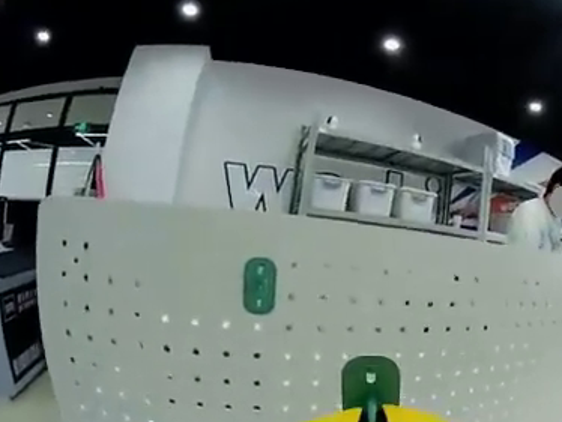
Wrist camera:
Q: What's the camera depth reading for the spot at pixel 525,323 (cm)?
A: ~26.6 cm
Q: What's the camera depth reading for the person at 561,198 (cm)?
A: ~110.1 cm
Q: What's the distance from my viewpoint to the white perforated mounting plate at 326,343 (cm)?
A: ~24.6 cm
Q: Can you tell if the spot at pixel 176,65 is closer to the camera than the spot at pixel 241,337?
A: no
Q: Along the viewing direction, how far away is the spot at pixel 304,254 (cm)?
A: ~24.8 cm
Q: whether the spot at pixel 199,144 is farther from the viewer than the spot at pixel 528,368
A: yes
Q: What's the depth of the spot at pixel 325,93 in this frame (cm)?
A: ~277.6 cm
